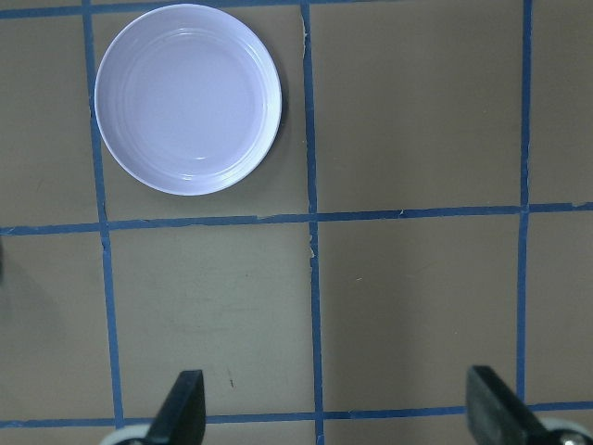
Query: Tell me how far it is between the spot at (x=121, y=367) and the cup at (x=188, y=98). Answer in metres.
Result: That's roughly 0.328 metres.
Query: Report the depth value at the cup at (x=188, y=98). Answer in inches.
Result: That's 19.0 inches.
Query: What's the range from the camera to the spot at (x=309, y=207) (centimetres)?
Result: The camera is 49.5 centimetres from the spot at (x=309, y=207).
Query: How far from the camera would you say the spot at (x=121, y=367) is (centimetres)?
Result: The camera is 51.8 centimetres from the spot at (x=121, y=367).
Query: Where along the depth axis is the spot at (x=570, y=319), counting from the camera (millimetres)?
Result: It's 506 millimetres away.
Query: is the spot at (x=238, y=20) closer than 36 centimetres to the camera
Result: Nope
